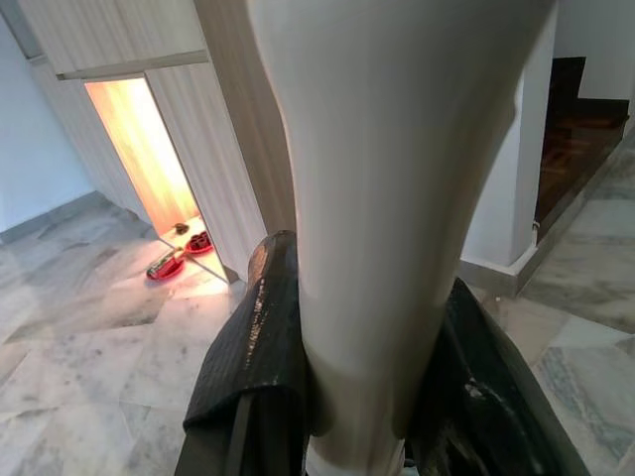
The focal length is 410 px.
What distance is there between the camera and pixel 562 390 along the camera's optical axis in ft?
2.945

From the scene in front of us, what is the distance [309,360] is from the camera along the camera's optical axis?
0.063 metres

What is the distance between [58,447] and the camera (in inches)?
40.80

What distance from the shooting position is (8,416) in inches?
45.77

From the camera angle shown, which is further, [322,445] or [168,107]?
[168,107]

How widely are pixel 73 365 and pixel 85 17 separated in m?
1.090

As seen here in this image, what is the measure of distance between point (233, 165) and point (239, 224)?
8.32 inches

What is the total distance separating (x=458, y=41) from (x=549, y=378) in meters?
1.073

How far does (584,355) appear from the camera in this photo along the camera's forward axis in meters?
0.953

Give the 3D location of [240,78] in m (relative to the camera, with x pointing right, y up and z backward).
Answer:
(-0.183, 0.364, -0.911)

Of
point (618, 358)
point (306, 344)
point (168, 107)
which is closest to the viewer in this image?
point (306, 344)

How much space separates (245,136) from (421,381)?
94.4cm

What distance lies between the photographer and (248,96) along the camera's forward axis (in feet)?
3.061

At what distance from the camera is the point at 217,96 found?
90.3 centimetres

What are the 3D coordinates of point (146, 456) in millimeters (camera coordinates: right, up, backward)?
(-422, -530, -962)

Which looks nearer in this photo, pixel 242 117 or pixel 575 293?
pixel 242 117

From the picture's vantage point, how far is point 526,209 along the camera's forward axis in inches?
42.38

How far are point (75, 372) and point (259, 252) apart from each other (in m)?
1.456

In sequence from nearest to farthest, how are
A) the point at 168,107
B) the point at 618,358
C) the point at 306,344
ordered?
the point at 306,344, the point at 618,358, the point at 168,107

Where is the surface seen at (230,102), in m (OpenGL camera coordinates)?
(-0.205, 0.308, -0.908)

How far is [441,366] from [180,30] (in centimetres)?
101.1

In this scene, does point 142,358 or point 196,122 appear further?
point 142,358

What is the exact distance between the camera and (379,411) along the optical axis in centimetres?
6.5
